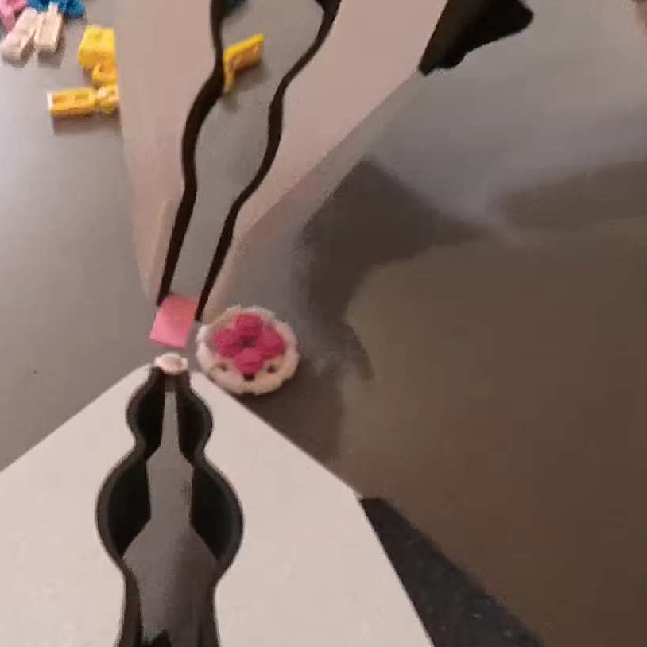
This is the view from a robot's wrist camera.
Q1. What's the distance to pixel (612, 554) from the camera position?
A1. 0.179 meters

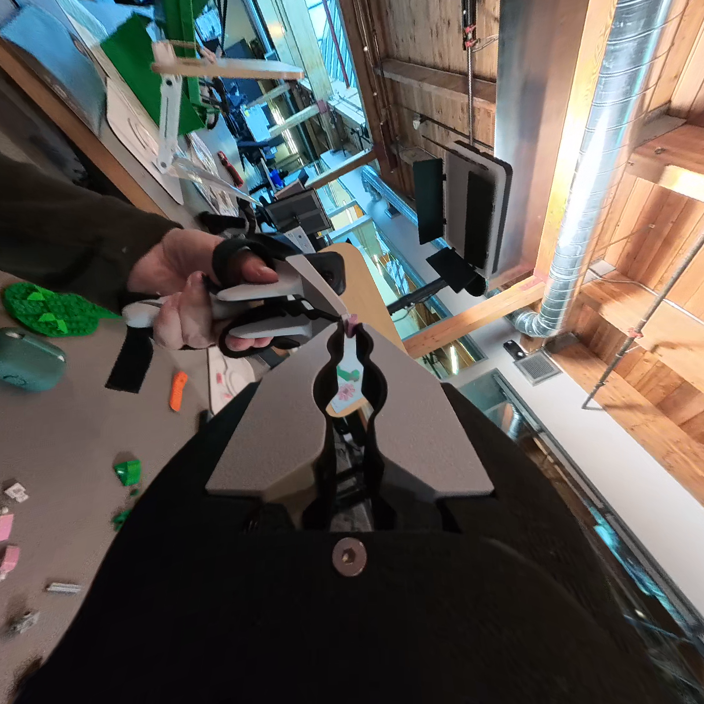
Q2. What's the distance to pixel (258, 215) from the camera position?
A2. 1.729 meters

